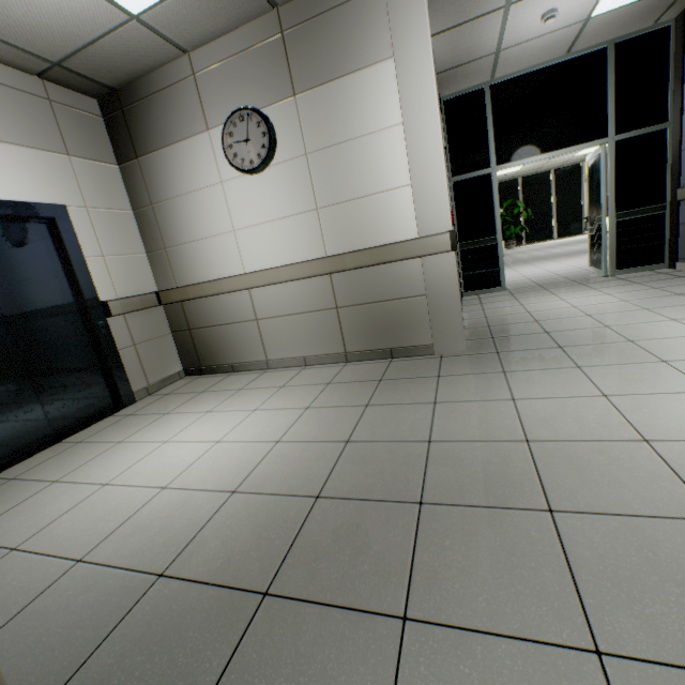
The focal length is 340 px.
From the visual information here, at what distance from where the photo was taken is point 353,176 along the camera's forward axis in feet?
10.5

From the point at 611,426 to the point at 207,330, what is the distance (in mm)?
3973

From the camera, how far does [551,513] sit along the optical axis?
4.34ft

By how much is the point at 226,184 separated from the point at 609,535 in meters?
3.99

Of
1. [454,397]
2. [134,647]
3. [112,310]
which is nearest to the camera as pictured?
[134,647]

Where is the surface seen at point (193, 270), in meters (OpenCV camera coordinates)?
(-1.76, -0.85, 4.04)

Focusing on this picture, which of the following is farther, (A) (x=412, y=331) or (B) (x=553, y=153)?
(B) (x=553, y=153)

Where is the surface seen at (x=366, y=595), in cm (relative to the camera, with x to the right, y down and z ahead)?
(8, 85, 115)

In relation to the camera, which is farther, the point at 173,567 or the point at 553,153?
the point at 553,153

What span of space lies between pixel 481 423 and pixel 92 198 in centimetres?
432

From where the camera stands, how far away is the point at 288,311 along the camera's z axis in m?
3.81

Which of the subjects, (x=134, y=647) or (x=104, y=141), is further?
(x=104, y=141)

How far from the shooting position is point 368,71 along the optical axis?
292cm

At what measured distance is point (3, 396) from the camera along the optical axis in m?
2.87

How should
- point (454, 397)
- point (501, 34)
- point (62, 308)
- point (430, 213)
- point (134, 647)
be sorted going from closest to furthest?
point (134, 647) → point (454, 397) → point (430, 213) → point (62, 308) → point (501, 34)

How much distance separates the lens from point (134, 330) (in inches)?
155

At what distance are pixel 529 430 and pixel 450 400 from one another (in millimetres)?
596

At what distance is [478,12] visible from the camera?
11.8ft

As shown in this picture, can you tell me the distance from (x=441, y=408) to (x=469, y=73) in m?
5.17

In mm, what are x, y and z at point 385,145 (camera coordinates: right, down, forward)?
(385, -1754, 3043)

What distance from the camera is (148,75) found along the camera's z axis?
11.6 ft

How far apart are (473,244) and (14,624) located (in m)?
6.55

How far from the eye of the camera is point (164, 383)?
13.8 ft
